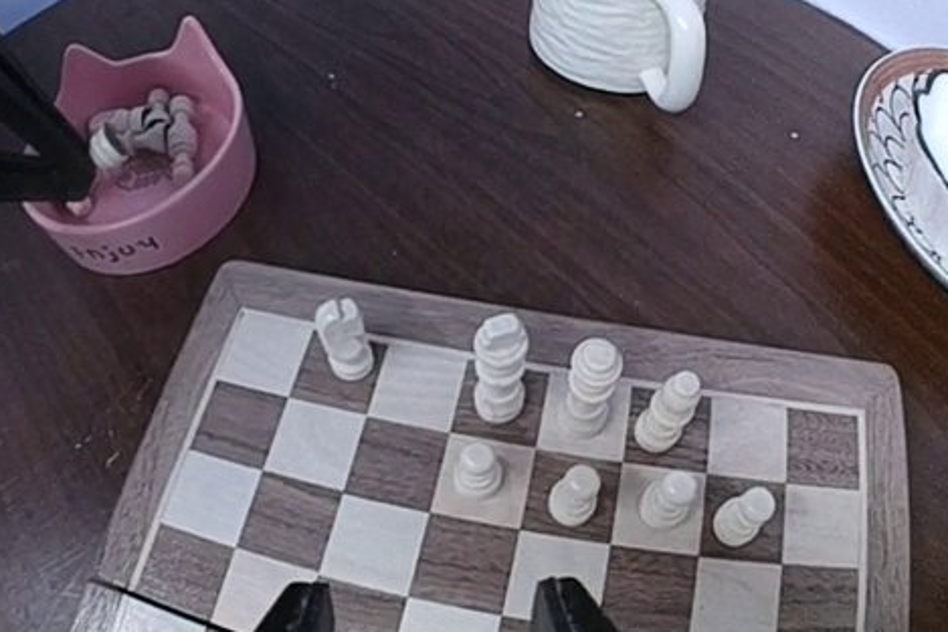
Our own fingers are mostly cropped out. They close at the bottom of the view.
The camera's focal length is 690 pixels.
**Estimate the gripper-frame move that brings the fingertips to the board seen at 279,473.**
5.2 centimetres to the left, 7.8 centimetres down and 11.6 centimetres forward

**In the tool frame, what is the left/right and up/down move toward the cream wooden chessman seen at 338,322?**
3.0 centimetres to the left and 2.5 centimetres down

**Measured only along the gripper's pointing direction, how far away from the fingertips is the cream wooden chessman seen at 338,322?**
13.2 centimetres

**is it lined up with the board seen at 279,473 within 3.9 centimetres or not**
No

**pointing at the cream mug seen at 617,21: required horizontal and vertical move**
9.6 centimetres to the right and 6.2 centimetres up

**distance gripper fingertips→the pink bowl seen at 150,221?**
24.1 centimetres

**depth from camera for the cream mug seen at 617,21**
32.5 centimetres

